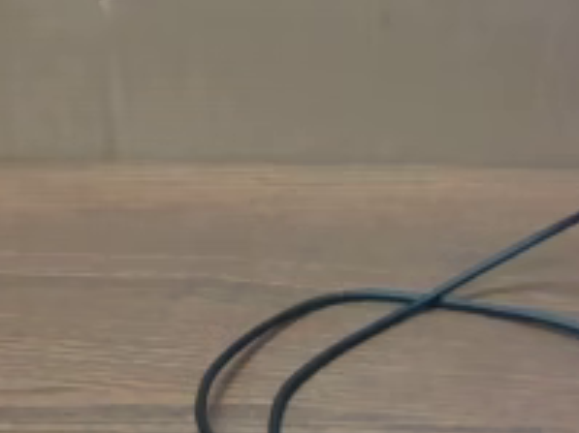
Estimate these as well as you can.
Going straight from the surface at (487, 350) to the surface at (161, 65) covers 11.3in.
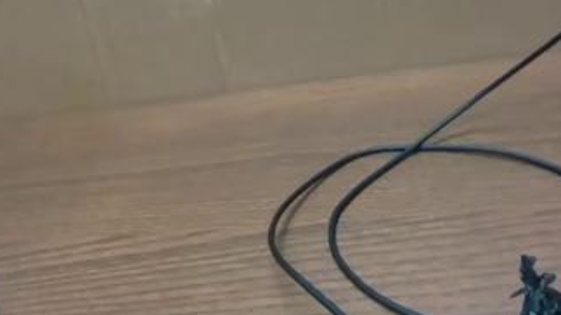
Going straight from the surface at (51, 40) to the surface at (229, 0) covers 9.0in.
